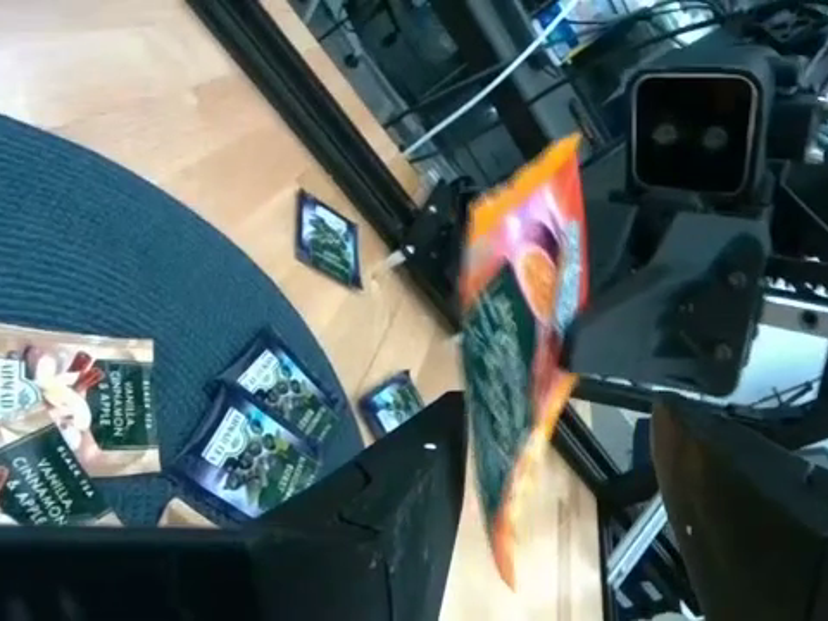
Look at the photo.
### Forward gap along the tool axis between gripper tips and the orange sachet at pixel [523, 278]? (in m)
About 0.020 m.

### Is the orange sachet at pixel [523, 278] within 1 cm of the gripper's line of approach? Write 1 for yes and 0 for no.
0

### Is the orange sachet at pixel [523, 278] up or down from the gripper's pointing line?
Up.

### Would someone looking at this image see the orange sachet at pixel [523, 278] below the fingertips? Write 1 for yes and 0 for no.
0.

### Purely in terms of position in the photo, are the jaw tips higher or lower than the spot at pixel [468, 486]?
Higher.

